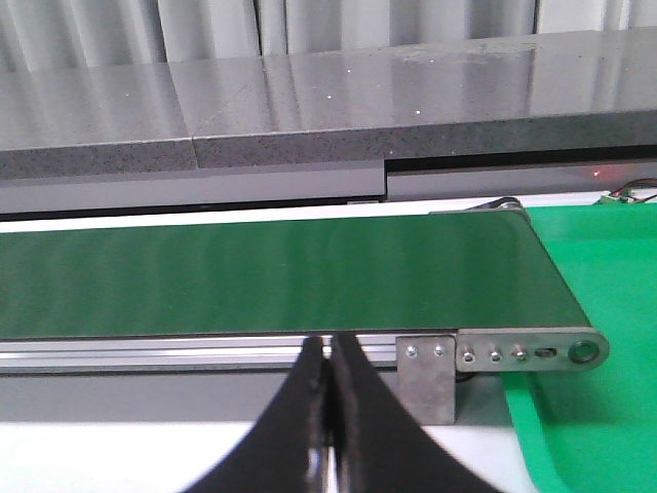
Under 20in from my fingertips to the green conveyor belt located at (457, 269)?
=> Yes.
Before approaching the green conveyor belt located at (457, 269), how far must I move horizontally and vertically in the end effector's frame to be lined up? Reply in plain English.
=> It's 3.5in right and 2.8in down in the gripper's frame.
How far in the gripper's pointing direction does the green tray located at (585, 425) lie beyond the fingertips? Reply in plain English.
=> Still 5.6in.
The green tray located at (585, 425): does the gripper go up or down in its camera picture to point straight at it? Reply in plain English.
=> Looks like down.
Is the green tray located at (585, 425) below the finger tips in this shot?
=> Yes.
